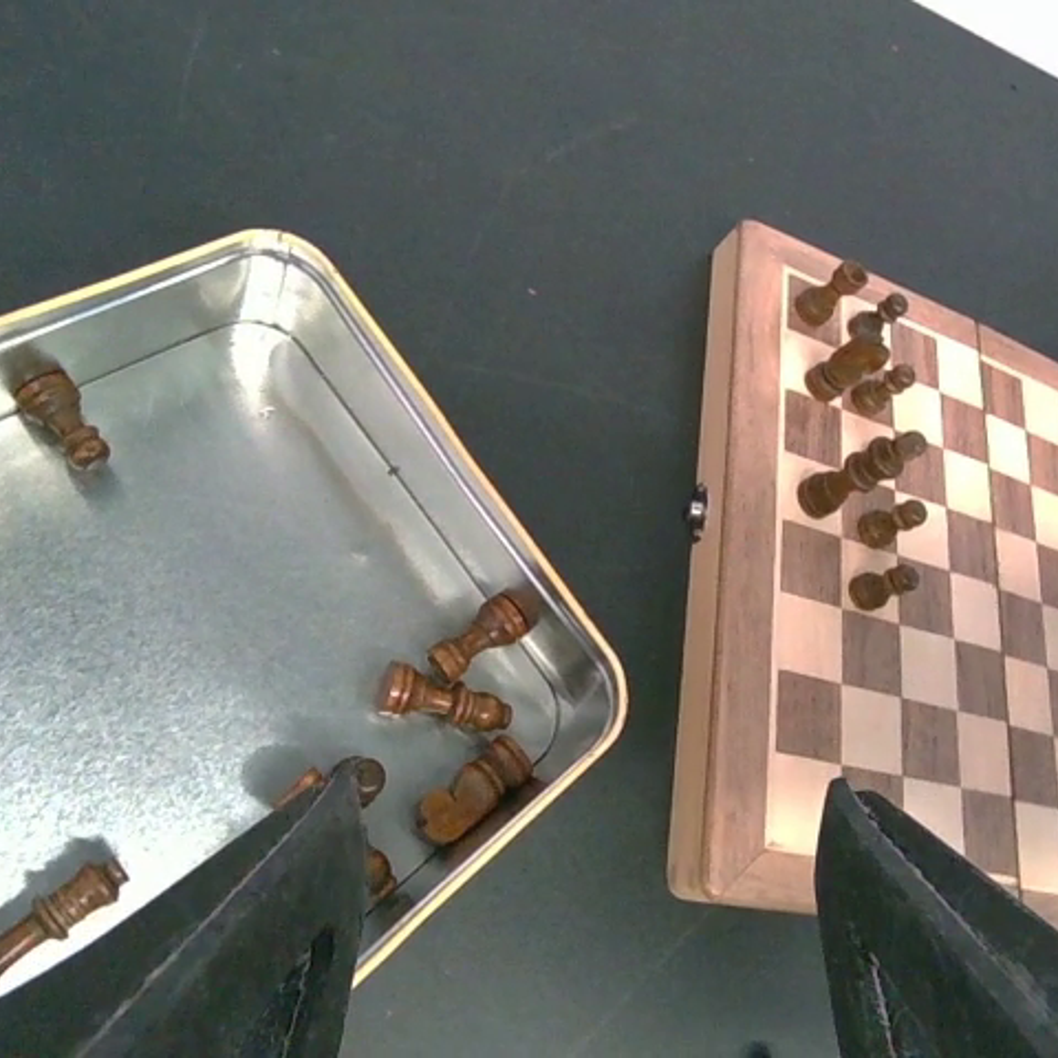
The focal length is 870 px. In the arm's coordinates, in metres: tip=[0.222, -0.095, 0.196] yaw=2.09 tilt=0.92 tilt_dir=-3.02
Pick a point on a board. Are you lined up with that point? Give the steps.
Board: at (955, 699)
Where the gripper would land if lowered vertically: (310, 855)
Error right in the image: about 0.245 m
Error up in the image: about 0.064 m
Image right, in the arm's axes = (cos(yaw), sin(yaw)) = (cos(2.09), sin(2.09)) = (-0.496, 0.868)
Image up, in the arm's axes = (-sin(yaw), cos(yaw)) = (-0.868, -0.496)
Move = error right * image right + error up * image up = 0.245 * (-0.496, 0.868) + 0.064 * (-0.868, -0.496) = (-0.177, 0.181) m
Goal = tip + move = (0.222, -0.095) + (-0.177, 0.181) = (0.045, 0.086) m
Length of the move = sqrt((-0.177)^2 + 0.181^2) = 0.253 m
Lined up (within 0.02 m)? 0.253 >= 0.02, so no
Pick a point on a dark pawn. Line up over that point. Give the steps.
Dark pawn: at (873, 589)
Where the gripper would land if lowered vertically: (310, 855)
Error right in the image: about 0.196 m
Error up in the image: about 0.102 m
Image right, in the arm's axes = (cos(yaw), sin(yaw)) = (cos(2.09), sin(2.09)) = (-0.496, 0.868)
Image up, in the arm's axes = (-sin(yaw), cos(yaw)) = (-0.868, -0.496)
Move = error right * image right + error up * image up = 0.196 * (-0.496, 0.868) + 0.102 * (-0.868, -0.496) = (-0.186, 0.120) m
Goal = tip + move = (0.222, -0.095) + (-0.186, 0.120) = (0.036, 0.025) m
Length of the move = sqrt((-0.186)^2 + 0.120^2) = 0.221 m
Already lined up (within 0.02 m)? 0.221 >= 0.02, so no
